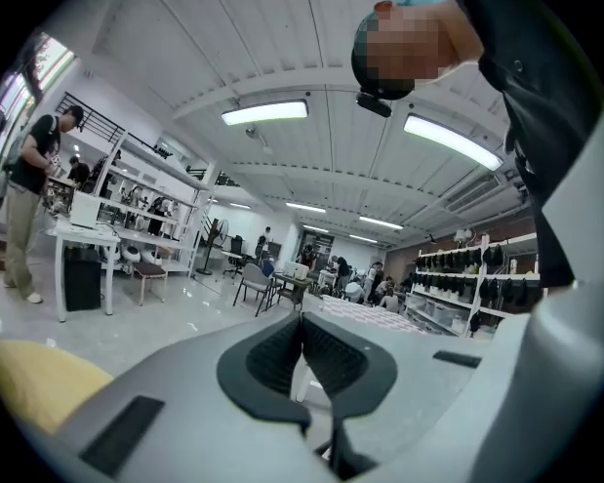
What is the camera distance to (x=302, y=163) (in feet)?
9.527

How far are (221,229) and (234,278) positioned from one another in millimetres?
1355

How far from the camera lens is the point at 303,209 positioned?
4.816 meters

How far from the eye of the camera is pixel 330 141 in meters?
2.108

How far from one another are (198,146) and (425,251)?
22.230 feet

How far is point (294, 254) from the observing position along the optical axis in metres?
4.992

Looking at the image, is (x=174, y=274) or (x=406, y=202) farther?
(x=406, y=202)

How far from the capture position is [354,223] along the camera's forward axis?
15.528 ft

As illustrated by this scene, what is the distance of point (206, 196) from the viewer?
300.7cm

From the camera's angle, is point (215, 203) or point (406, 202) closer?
point (406, 202)

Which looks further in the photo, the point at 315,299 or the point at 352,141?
the point at 315,299

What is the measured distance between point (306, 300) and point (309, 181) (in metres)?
3.127

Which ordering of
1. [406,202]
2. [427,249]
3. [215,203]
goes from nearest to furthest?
[406,202] < [427,249] < [215,203]

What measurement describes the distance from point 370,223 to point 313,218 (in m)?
1.888

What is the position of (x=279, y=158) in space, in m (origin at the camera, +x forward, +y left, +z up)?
(2.904, 0.480, 1.793)

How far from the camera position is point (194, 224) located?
2.909 m

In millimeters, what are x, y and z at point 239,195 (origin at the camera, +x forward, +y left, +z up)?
(4810, 2192, 1617)

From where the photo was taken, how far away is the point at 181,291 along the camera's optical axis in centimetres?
191.6

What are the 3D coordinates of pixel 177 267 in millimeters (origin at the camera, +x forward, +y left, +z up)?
(2386, 2488, -531)

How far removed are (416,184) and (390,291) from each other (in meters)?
2.623

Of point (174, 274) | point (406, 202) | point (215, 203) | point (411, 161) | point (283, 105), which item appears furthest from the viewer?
point (215, 203)

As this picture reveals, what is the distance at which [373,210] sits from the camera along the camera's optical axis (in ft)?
13.556

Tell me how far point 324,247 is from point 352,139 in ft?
11.529
